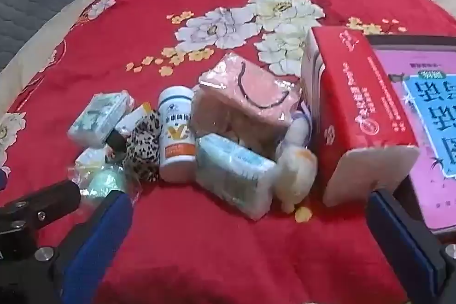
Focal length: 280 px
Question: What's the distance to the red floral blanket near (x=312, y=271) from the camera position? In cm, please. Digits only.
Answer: 20.9

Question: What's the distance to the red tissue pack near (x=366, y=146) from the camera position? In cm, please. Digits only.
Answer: 19.6

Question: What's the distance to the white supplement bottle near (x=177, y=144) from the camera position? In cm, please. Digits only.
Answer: 27.6

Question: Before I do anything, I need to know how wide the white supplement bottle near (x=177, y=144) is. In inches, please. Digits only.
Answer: 1.4

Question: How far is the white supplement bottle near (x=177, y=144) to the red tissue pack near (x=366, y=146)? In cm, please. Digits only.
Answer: 17.9

